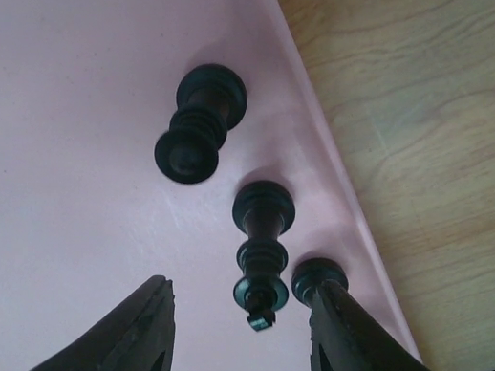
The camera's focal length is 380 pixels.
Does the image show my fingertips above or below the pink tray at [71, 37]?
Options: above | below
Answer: below
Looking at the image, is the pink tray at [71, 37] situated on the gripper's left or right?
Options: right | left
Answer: left
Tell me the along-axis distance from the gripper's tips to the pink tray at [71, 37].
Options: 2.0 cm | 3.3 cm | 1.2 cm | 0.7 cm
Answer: 3.3 cm
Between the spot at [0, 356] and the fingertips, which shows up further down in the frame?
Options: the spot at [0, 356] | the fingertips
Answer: the spot at [0, 356]
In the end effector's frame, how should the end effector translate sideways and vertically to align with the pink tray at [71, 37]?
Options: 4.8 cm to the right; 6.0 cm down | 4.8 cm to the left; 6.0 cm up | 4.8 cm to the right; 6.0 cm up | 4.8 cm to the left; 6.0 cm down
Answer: 4.8 cm to the left; 6.0 cm up
